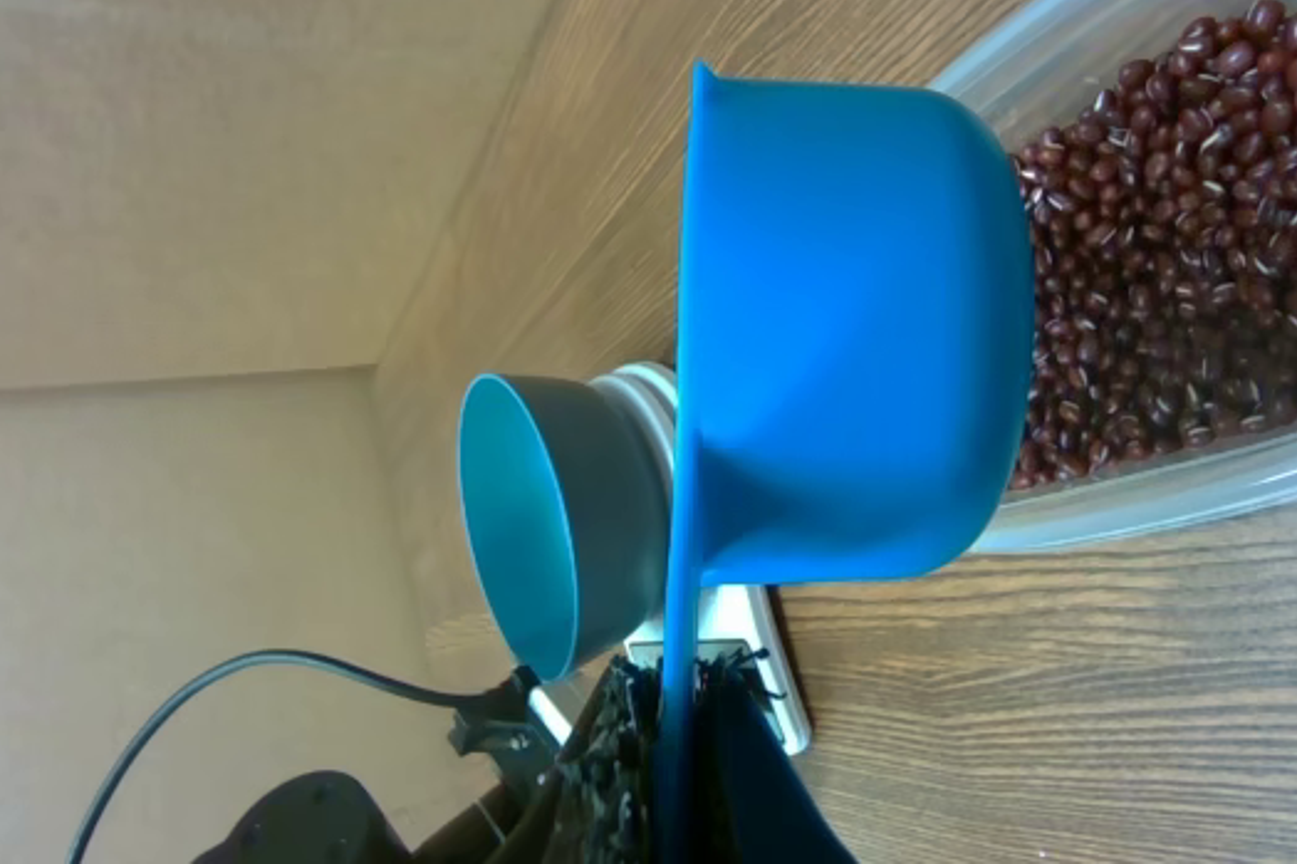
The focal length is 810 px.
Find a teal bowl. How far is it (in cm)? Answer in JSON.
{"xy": [563, 493], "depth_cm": 35.6}
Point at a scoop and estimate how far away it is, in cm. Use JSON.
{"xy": [855, 355], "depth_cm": 9.2}
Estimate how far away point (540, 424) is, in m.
0.370
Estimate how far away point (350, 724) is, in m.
0.976
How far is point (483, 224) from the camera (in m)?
0.694
